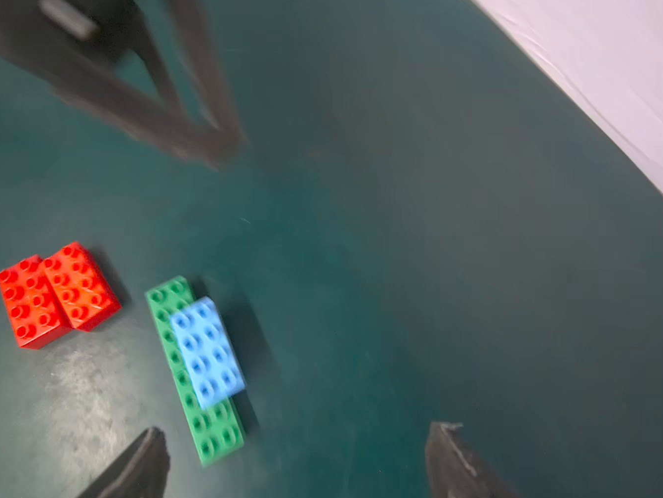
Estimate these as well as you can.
1. Please say if the green building block at 214,425 is on the left or right of the tool.
left
2. Tell me the gap between the fingertips and the blue brick at 194,322. Give it in inches. No need to be exact. Leave out the unit.
7
3. Along the gripper's pointing direction, how far is the fingertip plane from the green building block at 214,425 (inches)? No need to be exact. Leave out the unit.
4
